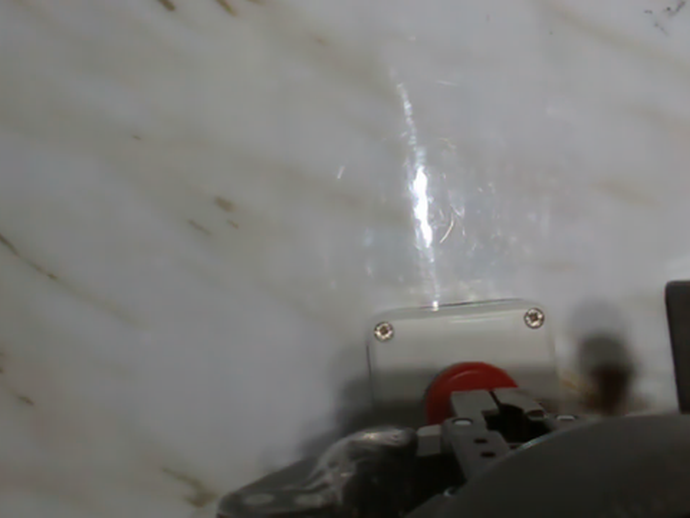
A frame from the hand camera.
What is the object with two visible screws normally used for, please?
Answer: It looks like a push-button box, which is normally pressed to control or stop a machine.
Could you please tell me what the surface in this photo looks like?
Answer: Shiny, pale marble with brownish veins
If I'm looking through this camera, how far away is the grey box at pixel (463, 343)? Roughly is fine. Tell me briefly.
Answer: It's about 0.25 m away.
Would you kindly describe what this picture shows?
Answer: A robot gripper is over a pale box with a round red button, on a glossy marble-patterned surface, with part of a dark object at the right edge.
